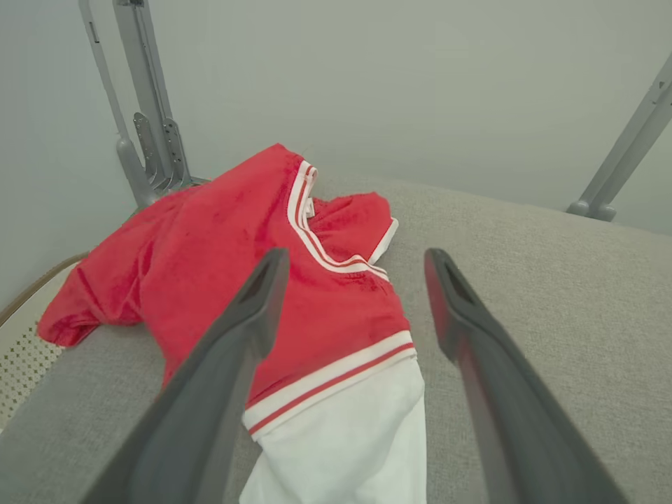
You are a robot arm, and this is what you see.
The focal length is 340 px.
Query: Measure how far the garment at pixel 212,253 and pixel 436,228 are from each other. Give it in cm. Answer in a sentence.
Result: Taking depth into account, the garment at pixel 212,253 and pixel 436,228 are 25.6 centimetres apart.
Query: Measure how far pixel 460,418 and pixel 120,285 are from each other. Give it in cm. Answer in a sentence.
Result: Taking depth into account, pixel 460,418 and pixel 120,285 are 28.3 centimetres apart.
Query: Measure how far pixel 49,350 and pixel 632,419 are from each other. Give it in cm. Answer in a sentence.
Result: Taking depth into account, pixel 49,350 and pixel 632,419 are 72.4 centimetres apart.
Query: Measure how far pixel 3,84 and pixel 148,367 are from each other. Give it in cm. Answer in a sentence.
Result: Taking depth into account, pixel 3,84 and pixel 148,367 are 49.5 centimetres apart.
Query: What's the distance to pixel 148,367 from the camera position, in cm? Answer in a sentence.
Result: In camera coordinates, pixel 148,367 has a depth of 26.8 centimetres.
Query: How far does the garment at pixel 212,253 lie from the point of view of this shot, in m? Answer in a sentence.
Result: The garment at pixel 212,253 is at a depth of 0.256 metres.
